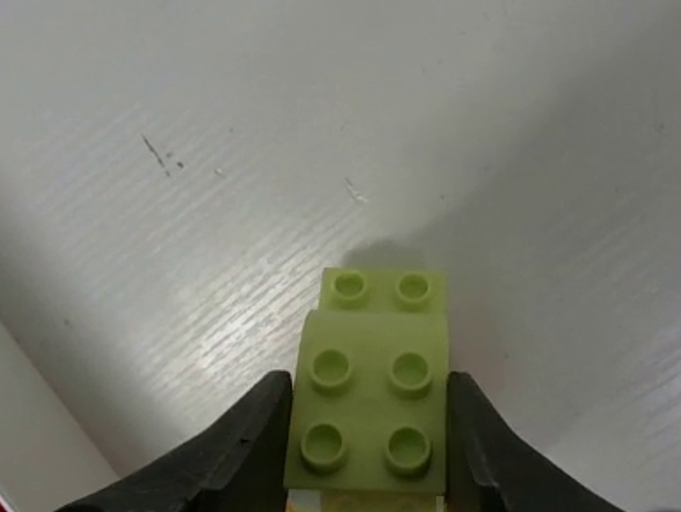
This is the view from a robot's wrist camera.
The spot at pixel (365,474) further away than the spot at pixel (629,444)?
no

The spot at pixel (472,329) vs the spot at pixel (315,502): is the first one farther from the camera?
yes

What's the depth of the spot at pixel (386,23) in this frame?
It's roughly 0.184 m from the lens.

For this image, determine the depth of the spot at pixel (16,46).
0.198 m, roughly.

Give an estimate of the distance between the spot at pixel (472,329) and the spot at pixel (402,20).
Best guess: 0.085 m.

